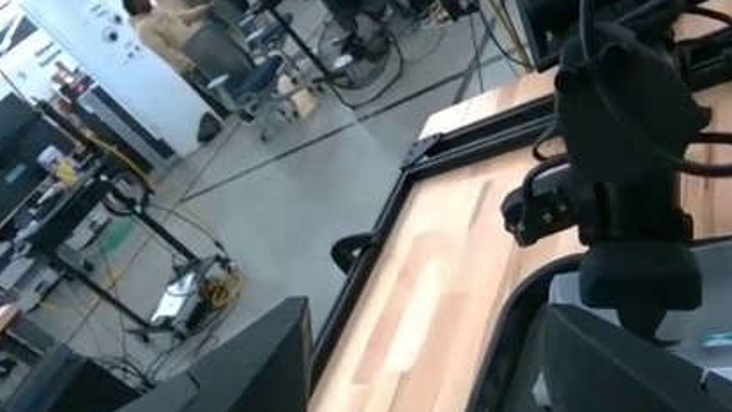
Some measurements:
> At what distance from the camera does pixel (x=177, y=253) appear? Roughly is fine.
approximately 376 cm
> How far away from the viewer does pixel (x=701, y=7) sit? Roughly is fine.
approximately 63 cm
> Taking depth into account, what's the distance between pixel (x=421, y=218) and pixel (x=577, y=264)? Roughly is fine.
approximately 29 cm
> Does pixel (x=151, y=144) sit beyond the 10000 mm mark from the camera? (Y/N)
N
